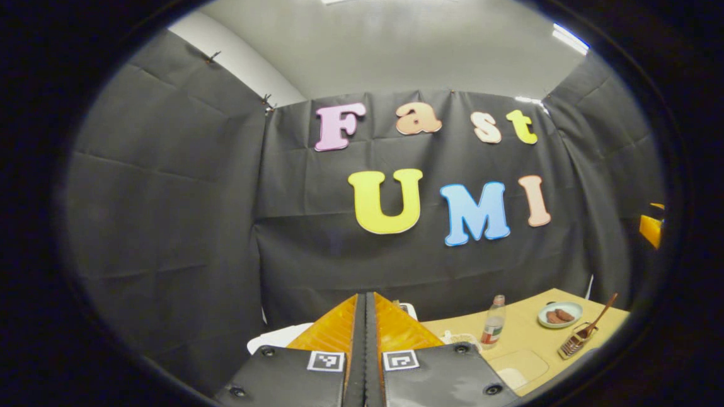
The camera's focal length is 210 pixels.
**Question:** I'd like the distance from the camera to the small bottle. Reply in plain English.
**Answer:** The depth is 0.37 m.

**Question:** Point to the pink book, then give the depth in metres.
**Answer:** I don't see a pink book.

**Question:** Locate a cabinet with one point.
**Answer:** This photo doesn't show any cabinet.

